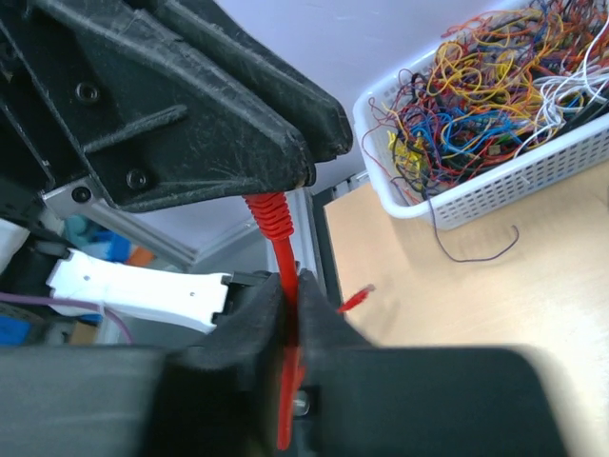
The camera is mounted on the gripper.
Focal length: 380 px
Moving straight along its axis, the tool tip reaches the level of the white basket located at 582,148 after 20.9 cm.
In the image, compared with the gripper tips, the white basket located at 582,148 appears higher.
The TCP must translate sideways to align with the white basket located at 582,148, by 27.2 cm right.
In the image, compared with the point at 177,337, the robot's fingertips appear higher.
